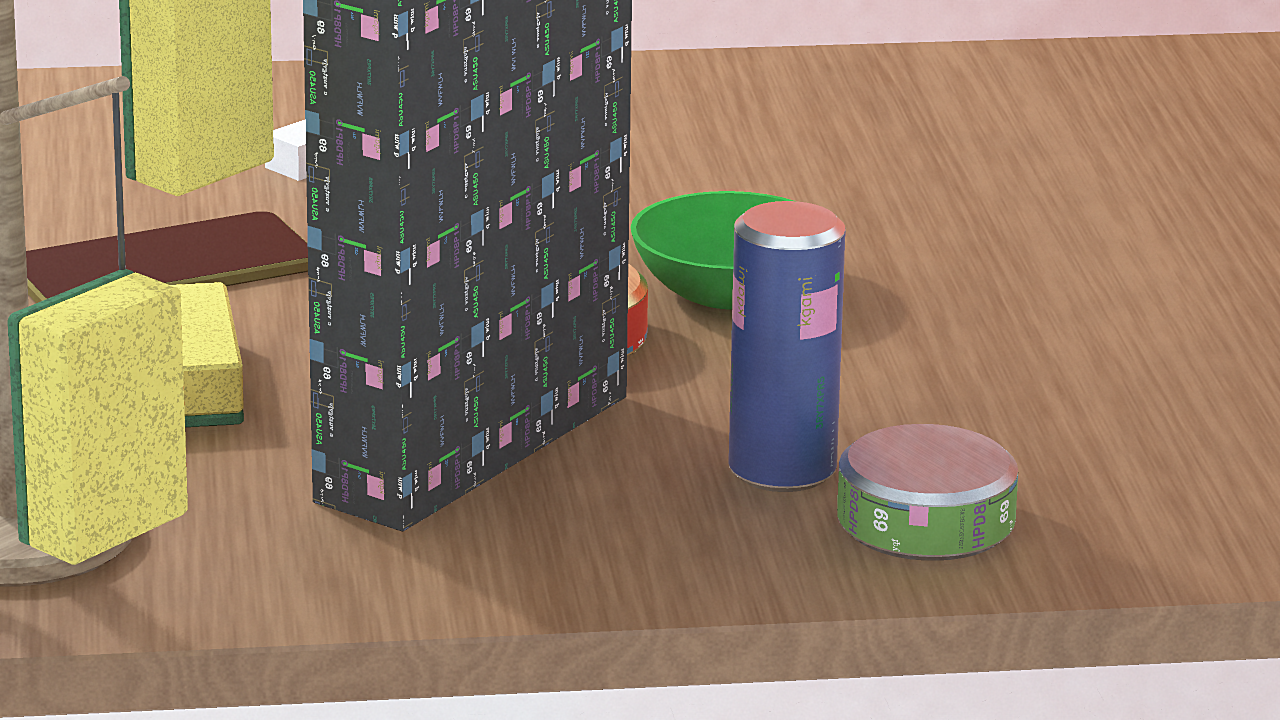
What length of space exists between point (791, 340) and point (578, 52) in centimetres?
17.3

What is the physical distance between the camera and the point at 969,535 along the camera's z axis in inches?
79.96

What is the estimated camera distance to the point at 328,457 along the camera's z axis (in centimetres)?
206.7

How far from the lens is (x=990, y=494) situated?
2.030 metres

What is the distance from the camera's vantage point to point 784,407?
207.9cm

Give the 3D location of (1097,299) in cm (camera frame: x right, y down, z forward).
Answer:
(24.5, -3.2, 232.2)

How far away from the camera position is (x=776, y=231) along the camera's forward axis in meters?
2.053

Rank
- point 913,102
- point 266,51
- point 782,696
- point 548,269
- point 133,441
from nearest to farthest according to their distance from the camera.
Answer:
point 133,441
point 266,51
point 548,269
point 913,102
point 782,696

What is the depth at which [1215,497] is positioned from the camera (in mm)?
2103

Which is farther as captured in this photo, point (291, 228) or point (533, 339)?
point (291, 228)

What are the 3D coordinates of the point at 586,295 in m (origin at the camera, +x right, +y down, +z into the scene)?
(-0.026, -0.032, 2.142)

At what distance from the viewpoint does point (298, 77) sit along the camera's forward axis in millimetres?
2613

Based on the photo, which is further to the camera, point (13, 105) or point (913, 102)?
point (913, 102)

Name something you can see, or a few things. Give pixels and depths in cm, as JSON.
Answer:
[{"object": "phone", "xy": [176, 255], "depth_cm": 233.9}, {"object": "can", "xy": [927, 492], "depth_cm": 202.3}]

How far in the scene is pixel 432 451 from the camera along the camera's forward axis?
2060 millimetres

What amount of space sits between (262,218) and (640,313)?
26.2 cm

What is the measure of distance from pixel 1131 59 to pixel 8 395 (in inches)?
35.72

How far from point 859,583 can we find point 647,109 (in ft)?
2.034
